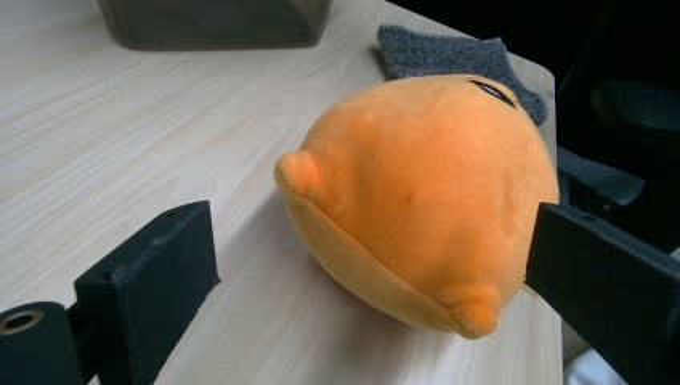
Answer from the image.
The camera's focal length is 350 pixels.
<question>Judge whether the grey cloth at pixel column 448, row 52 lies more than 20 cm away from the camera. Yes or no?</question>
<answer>Yes</answer>
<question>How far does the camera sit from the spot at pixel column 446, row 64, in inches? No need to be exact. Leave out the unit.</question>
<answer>14</answer>
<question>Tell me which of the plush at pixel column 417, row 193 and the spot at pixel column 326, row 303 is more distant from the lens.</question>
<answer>spot at pixel column 326, row 303</answer>
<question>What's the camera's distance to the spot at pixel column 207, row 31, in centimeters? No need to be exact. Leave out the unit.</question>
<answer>31</answer>
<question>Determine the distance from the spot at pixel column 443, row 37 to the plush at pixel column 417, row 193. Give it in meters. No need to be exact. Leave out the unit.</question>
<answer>0.34</answer>
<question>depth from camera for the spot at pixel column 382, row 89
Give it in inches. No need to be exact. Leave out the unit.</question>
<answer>6</answer>
